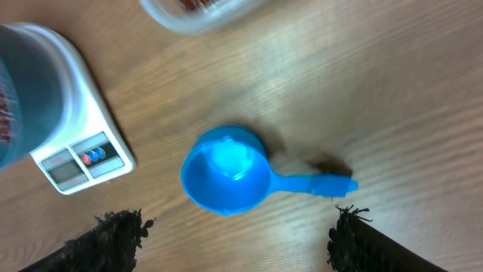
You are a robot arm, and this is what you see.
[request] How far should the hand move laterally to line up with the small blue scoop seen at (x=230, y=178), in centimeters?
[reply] 1.2 left
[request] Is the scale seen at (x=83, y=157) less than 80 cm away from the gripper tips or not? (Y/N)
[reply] Y.
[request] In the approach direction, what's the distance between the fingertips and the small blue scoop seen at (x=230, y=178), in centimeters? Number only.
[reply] 17.4
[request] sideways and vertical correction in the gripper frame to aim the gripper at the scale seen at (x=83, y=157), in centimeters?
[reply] 21.5 left / 9.6 down
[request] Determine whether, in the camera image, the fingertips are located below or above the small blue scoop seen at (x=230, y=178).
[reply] Below.
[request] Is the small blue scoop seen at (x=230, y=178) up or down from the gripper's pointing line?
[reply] down
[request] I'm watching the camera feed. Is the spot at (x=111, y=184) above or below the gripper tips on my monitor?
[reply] Above.
